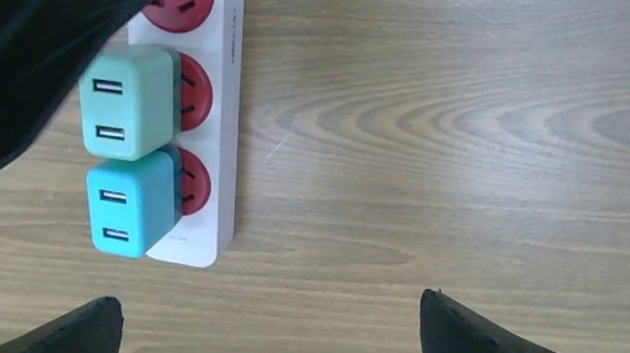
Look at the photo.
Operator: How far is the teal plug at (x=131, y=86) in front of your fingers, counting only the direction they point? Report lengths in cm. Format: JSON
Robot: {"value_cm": 8.9}
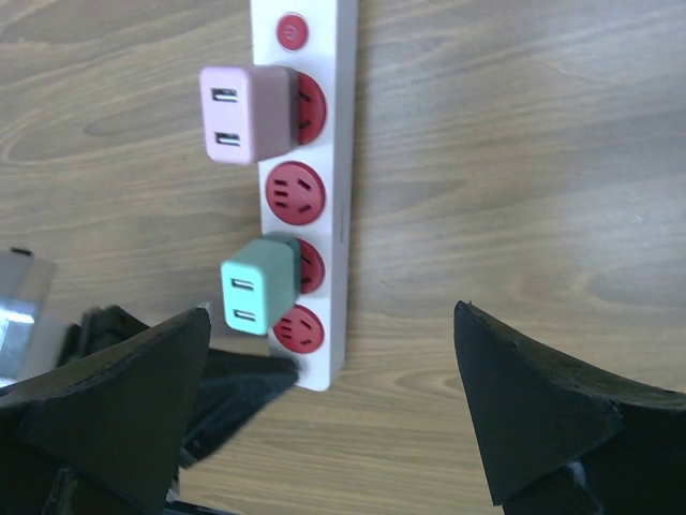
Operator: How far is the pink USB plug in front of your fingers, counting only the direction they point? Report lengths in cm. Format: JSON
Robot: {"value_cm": 8.1}
